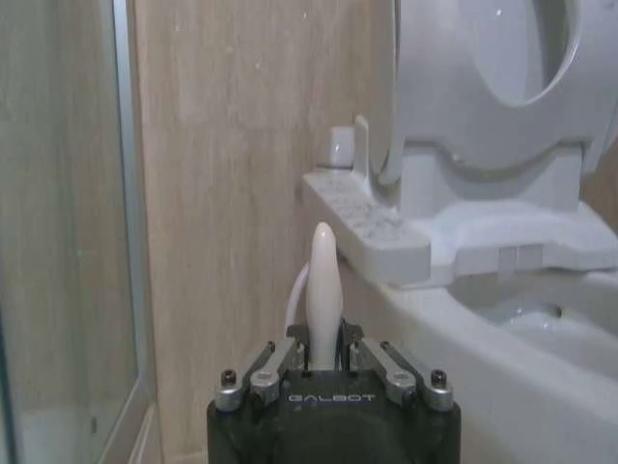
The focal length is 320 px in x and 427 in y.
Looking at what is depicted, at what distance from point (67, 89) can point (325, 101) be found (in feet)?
1.511

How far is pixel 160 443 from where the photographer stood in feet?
1.990

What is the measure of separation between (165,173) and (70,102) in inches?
6.66

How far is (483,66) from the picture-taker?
476mm

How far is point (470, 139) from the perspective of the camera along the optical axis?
17.51 inches

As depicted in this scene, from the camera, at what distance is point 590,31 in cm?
43.8

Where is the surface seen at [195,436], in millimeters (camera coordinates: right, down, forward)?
(-235, 311, 620)

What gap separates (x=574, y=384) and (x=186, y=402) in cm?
61.6

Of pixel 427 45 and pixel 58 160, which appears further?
pixel 58 160

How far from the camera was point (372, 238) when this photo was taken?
10.86 inches

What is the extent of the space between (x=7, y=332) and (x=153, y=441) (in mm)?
328

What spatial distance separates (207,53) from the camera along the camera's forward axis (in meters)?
0.626

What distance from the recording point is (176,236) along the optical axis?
60.9 cm

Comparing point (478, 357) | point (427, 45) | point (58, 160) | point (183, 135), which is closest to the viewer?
point (478, 357)

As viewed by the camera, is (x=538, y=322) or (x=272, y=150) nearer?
(x=538, y=322)

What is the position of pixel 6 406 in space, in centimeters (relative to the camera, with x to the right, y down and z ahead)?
(-37.6, 16.2, 37.8)

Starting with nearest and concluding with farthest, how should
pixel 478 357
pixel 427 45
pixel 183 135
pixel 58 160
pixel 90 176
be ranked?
pixel 478 357 → pixel 427 45 → pixel 58 160 → pixel 90 176 → pixel 183 135

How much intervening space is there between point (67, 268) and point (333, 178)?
0.430 meters

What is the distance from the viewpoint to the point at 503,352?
0.268 m

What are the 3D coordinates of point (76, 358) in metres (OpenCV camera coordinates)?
(-0.389, 0.157, 0.506)

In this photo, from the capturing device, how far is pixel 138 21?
1.958 feet

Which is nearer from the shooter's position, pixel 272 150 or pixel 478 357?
pixel 478 357

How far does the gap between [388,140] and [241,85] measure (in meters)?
0.359
